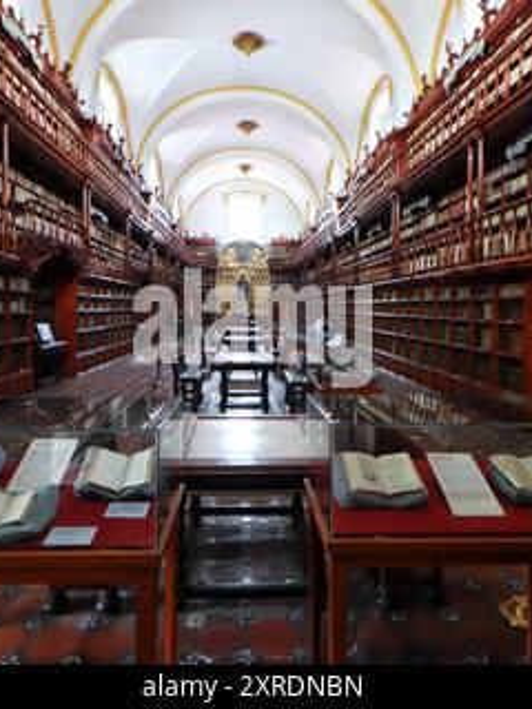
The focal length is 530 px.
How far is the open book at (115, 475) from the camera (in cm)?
177.1
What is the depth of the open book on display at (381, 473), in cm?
174.9
